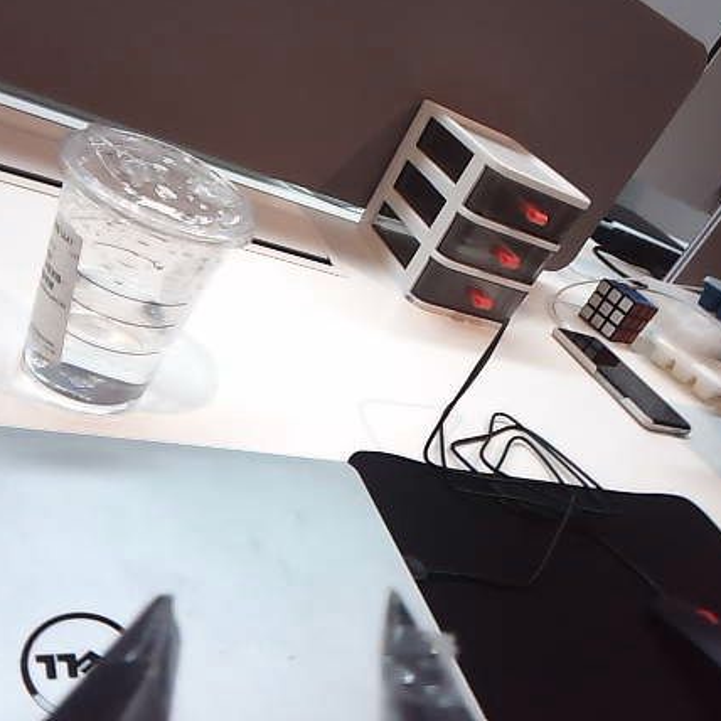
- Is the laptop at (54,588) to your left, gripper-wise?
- yes
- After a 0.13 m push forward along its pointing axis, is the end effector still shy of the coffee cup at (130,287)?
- yes
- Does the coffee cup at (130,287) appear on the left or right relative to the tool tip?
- left
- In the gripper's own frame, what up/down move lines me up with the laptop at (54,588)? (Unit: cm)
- 13.4 cm down
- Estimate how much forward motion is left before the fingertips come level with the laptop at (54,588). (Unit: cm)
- 12.4 cm
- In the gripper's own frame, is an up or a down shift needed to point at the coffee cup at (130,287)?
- down
